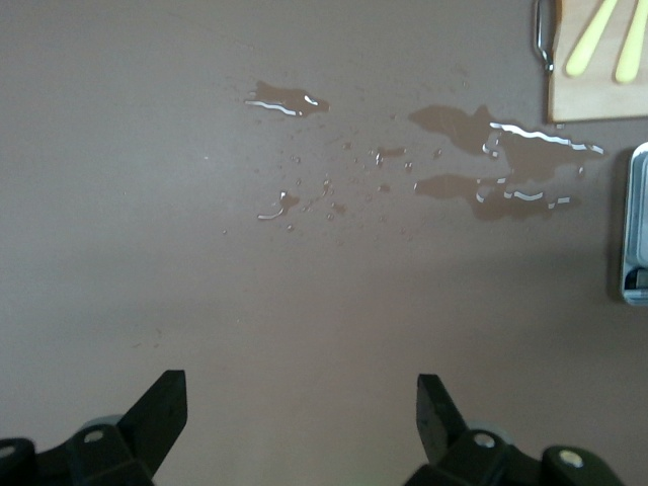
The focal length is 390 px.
Which lies at the greater depth: the surface at x=564, y=114 or the surface at x=10, y=351?
Answer: the surface at x=10, y=351
Distance from camera to the surface at x=129, y=127: does it exceed 300 millimetres? Yes or no?
Answer: yes
What's the camera depth reading for the surface at x=214, y=106?
Answer: 530 millimetres
Could you estimate how far the surface at x=233, y=221 is from the camera?
Answer: 557 millimetres
